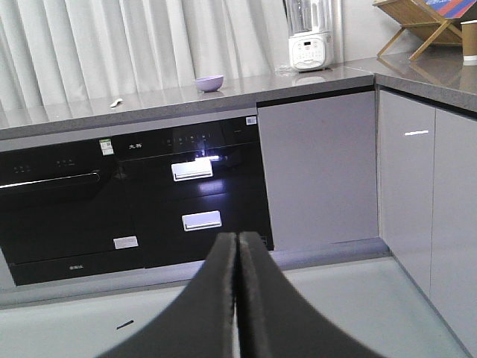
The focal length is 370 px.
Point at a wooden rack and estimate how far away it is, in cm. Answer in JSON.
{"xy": [417, 26], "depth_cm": 172.6}
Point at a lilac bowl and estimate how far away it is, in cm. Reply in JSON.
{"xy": [208, 83], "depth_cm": 156.5}
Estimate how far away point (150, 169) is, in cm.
151.9
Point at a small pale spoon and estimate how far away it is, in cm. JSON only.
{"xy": [116, 104], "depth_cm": 163.7}
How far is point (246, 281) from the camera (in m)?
0.092
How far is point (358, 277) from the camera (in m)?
1.565
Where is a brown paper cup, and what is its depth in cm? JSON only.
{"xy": [469, 42], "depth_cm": 124.3}
